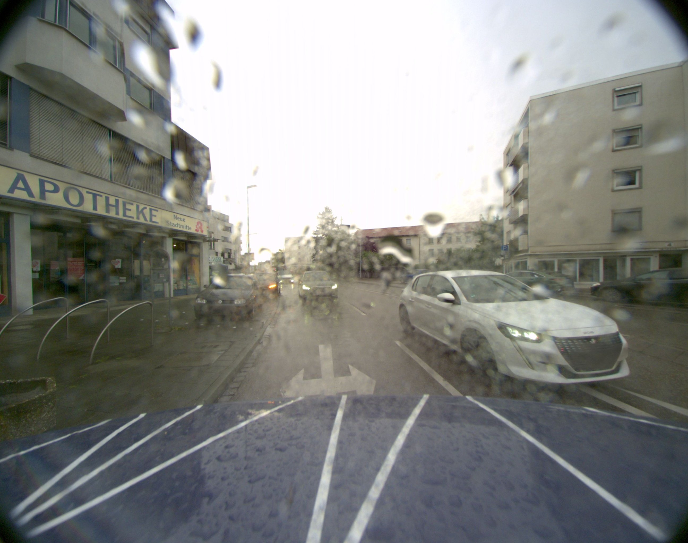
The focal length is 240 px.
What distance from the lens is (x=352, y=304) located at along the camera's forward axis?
11373 mm

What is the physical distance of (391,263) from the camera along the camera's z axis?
1502 inches

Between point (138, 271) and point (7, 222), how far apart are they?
164 inches

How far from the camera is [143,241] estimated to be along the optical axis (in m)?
11.5

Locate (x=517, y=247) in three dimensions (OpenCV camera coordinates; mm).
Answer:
(14837, -2271, 20852)

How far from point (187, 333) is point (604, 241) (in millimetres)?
24777

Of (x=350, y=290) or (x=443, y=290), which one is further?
(x=350, y=290)

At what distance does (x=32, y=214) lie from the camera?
7.36 m

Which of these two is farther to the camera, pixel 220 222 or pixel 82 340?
pixel 220 222

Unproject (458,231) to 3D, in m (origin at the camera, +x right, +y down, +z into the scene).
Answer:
(24.26, -9.10, 51.84)

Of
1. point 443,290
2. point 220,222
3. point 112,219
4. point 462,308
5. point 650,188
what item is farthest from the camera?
point 220,222

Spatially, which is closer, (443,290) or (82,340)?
(443,290)

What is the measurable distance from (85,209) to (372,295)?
12916 mm

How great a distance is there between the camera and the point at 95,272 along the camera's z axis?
483 inches

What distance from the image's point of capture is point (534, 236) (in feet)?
60.0

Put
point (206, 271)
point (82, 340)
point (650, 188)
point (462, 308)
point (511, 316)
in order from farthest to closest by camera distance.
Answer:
1. point (650, 188)
2. point (206, 271)
3. point (82, 340)
4. point (462, 308)
5. point (511, 316)

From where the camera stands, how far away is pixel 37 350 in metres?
4.74

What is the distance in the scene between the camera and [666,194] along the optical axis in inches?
613

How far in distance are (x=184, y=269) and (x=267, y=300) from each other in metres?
4.76

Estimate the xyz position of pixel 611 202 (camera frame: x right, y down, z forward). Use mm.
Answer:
(18256, -4904, 16598)

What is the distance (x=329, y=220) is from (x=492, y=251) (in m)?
38.1

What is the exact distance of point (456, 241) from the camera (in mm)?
52304

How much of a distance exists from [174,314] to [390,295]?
10.2 metres
